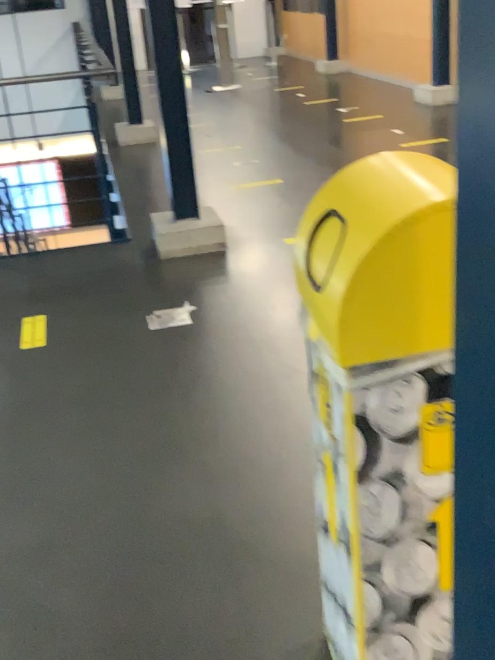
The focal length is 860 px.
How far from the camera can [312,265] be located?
147 cm

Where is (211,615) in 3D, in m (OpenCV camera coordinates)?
(-0.08, 0.68, 2.03)

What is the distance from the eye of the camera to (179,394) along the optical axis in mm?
3184

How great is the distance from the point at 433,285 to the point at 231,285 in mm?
3137

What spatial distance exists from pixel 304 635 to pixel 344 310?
89 centimetres

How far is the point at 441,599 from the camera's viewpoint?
1.31 metres

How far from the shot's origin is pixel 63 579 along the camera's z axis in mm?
2211

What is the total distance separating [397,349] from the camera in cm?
128

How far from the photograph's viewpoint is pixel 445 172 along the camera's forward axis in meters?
1.27

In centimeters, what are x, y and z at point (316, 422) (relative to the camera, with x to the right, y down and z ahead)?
(13, 17, 162)

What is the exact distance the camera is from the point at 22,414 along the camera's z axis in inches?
123

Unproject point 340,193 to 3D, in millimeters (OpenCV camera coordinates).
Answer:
(166, -244, 1539)

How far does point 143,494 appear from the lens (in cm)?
257

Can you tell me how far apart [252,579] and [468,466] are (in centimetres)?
118

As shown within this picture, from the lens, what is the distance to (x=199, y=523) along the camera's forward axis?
2402 mm

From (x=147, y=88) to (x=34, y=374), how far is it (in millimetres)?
1962
